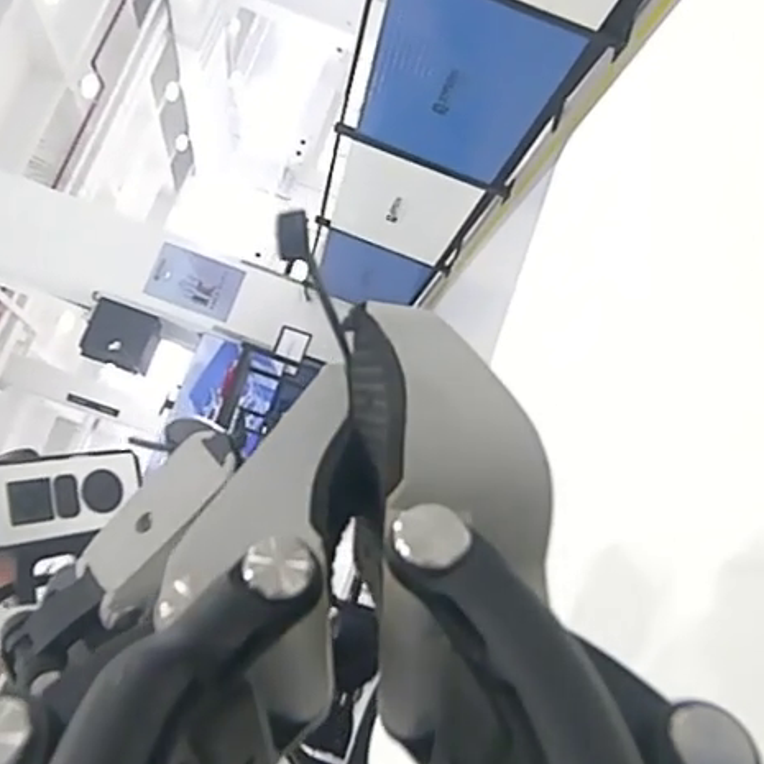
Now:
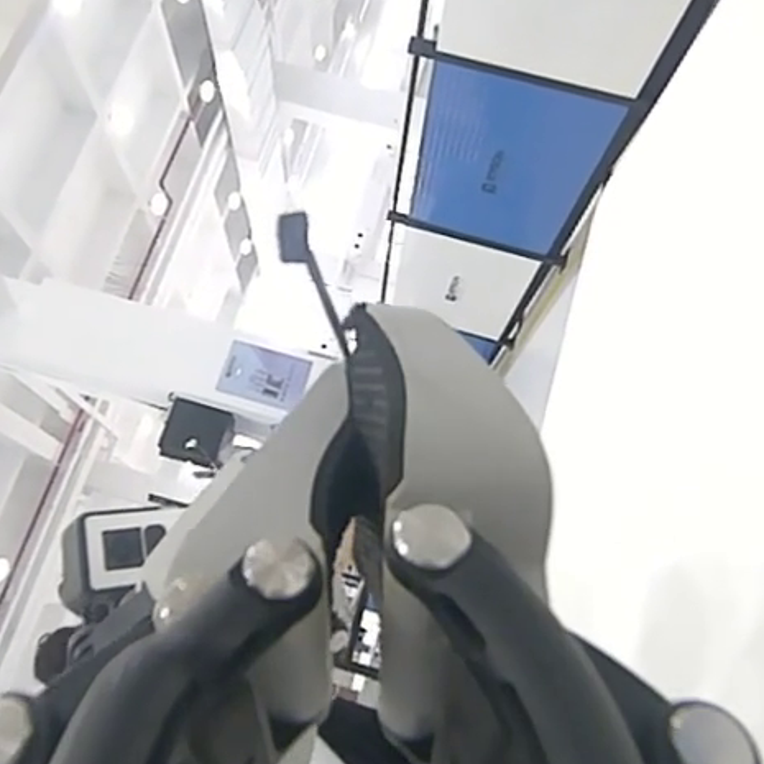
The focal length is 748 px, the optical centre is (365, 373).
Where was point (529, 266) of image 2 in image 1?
[473, 194]
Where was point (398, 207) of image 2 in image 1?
[346, 119]
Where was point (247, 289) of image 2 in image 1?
[181, 189]
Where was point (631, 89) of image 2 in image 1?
[595, 20]
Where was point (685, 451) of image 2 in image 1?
[636, 425]
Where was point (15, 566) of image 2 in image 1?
out of view
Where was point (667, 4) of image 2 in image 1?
out of view
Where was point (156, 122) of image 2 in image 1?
out of view
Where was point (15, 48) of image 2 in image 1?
out of view
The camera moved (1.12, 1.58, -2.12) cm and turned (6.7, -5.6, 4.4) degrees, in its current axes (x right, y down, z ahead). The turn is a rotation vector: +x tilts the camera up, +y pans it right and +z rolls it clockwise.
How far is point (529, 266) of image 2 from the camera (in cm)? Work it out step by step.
Same point in image 1: (473, 194)
Lens distortion: small
Without the rotation = (473, 194) rotated by (-6.7, 5.6, -4.4) degrees = (535, 272)
Shift in x = 535 - 529 = 6 px, too small to triangulate
Depth: about 381.9 cm
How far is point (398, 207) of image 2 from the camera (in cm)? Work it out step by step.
Same point in image 1: (346, 119)
Lens distortion: small
Without the rotation = (346, 119) rotated by (-6.7, 5.6, -4.4) degrees = (403, 212)
Shift in x = 403 - 398 = 5 px, too small to triangulate
Depth: about 374.1 cm
